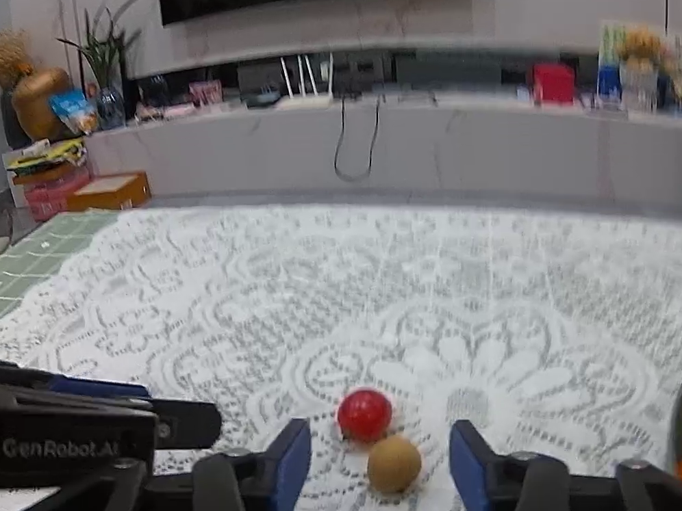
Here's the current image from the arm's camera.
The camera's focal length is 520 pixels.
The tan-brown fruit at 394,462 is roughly 0.029 meters across.
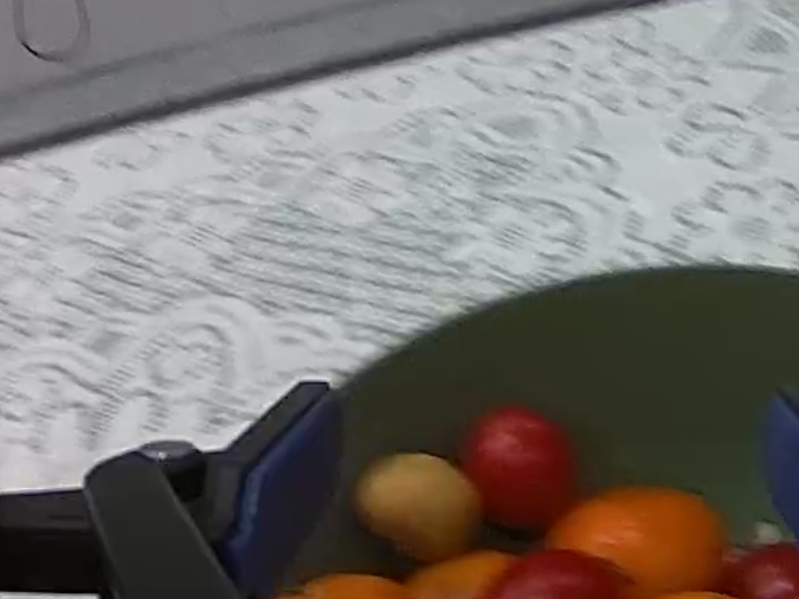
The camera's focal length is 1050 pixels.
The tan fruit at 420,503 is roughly 0.031 meters across.
